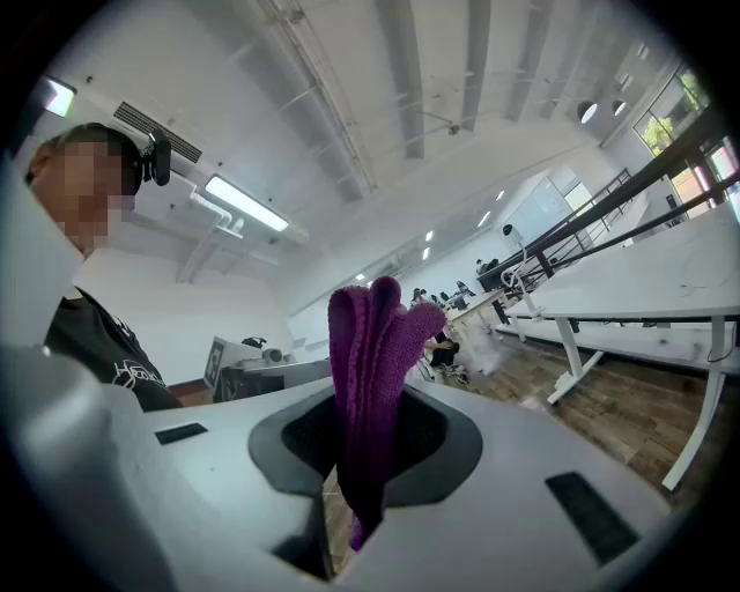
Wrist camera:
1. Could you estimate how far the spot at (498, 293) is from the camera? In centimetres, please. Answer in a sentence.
From where the picture was taken, the spot at (498, 293) is about 204.6 cm away.
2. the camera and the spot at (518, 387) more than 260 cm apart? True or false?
false
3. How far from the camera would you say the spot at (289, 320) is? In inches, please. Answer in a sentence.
In this image, the depth of the spot at (289, 320) is roughly 153.2 in.
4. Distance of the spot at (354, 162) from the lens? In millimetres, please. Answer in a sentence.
The estimated depth of the spot at (354, 162) from the camera is 2502 mm.
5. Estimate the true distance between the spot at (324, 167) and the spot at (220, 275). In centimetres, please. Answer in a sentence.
The vector from the spot at (324, 167) to the spot at (220, 275) has a length of 269.9 cm.
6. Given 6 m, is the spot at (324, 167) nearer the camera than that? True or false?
true
